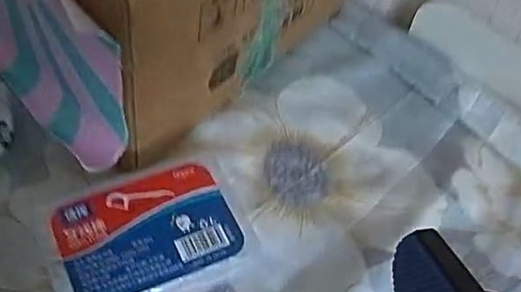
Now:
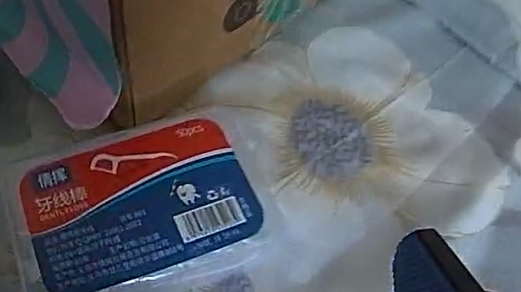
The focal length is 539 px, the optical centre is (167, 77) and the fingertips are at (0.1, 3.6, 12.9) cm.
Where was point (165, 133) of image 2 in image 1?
[164, 175]
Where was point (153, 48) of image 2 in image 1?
[153, 107]
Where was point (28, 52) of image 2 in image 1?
[43, 103]
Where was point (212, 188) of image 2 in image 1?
[203, 218]
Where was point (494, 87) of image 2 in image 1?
[437, 126]
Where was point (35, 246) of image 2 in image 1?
[67, 268]
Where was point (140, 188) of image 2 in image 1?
[147, 220]
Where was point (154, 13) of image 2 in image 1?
[155, 82]
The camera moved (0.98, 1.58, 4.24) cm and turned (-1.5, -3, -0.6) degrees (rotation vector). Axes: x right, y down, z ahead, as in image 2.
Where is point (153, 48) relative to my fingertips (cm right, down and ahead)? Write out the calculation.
In image 1: (153, 107)
Lens distortion: small
With the camera's turn undone = (153, 107) rotated by (1.5, 3, 0.6) degrees = (181, 93)
Shift in y = 93 - 48 = 45 px
Pixels from centre = 93 - 77 = 16 px
Depth = (focal length * move down - pixels from centre * move ahead) / shift = (539 * 1.58 - 16 * 4.24) / 45 = (851.62 - 67.84) / 45 = 783.78 / 45 = 17.4 cm
Right of the camera = (x - centre x) * depth / focal length = (153 - 167) * 17.4 / 539 = -0.5 cm
Down from the camera = (y - centre y) * depth / focal length = (48 - 77) * 17.4 / 539 = -0.9 cm
From the fingertips = (right, down, depth) - fingertips = (-0.5, -0.9, 17.4) - (0.1, 3.6, 12.9) = (-0.6, -4.5, 4.5) cm
Is that point where the fingertips would close? no
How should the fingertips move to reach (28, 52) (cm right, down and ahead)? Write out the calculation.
In image 1: (43, 103)
Lens distortion: small
With the camera's turn undone = (43, 103) rotated by (1.5, 3, 0.6) degrees = (72, 88)
Shift in x = 72 - 28 = 44 px
Pixels from centre = 72 - 167 = -95 px
Depth = (focal length * move right - pixels from centre * move ahead) / shift = (539 * 0.98 - (-95) * 4.24) / 44 = (528.22 - (-402.8)) / 44 = 931.02 / 44 = 21.2 cm
Right of the camera = (x - centre x) * depth / focal length = (28 - 167) * 21.2 / 539 = -5.5 cm
Down from the camera = (y - centre y) * depth / focal length = (52 - 77) * 21.2 / 539 = -1.0 cm
From the fingertips = (right, down, depth) - fingertips = (-5.5, -1.0, 21.2) - (0.1, 3.6, 12.9) = (-5.6, -4.6, 8.3) cm
Is that point where the fingertips would close? no
